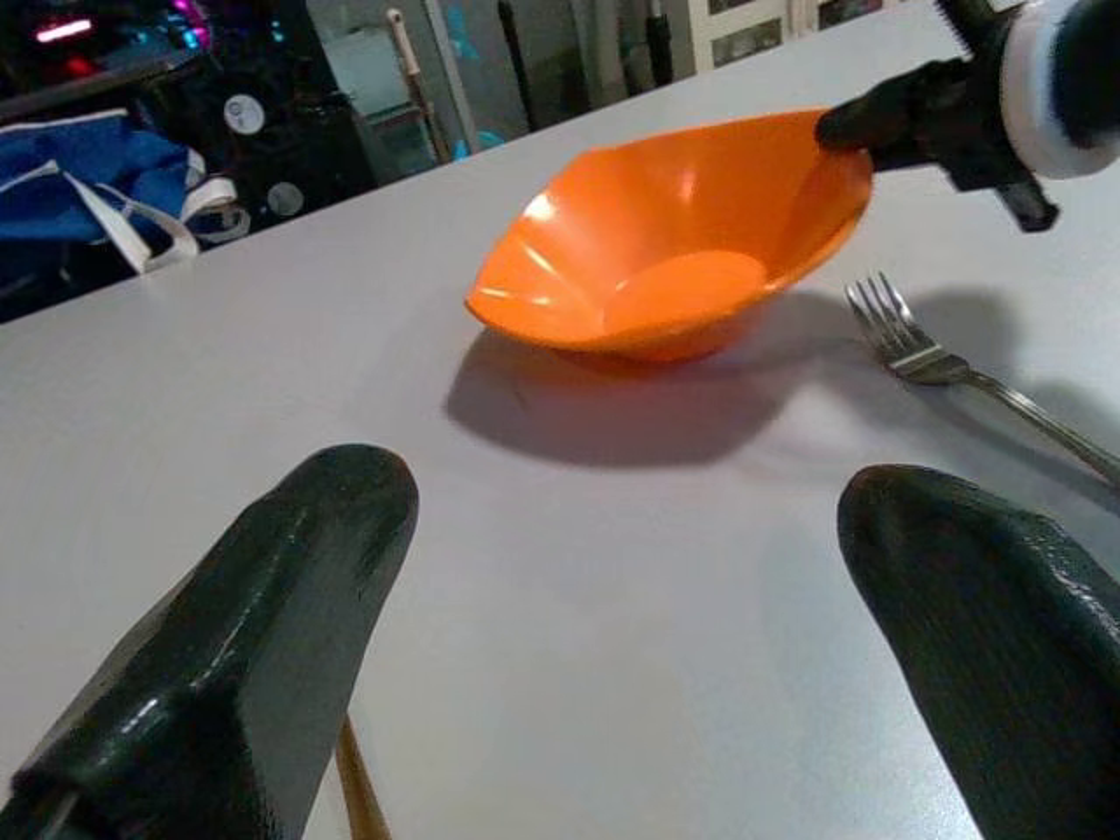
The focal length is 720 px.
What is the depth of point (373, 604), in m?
0.089
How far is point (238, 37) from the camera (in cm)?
94.8
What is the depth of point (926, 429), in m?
0.266
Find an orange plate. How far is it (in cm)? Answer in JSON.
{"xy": [639, 258], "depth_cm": 40.5}
